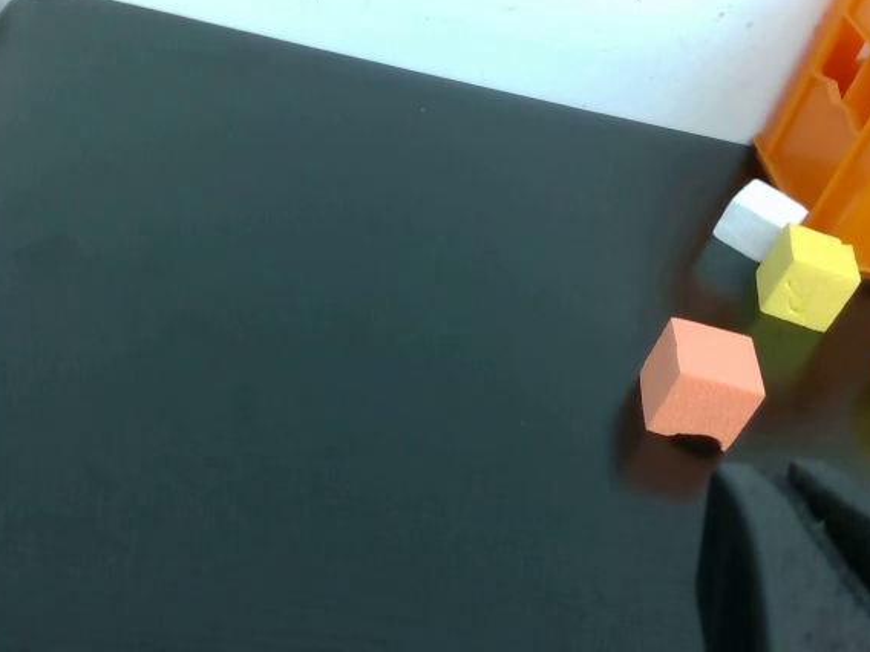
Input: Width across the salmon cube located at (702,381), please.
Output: About 5.2 cm across.
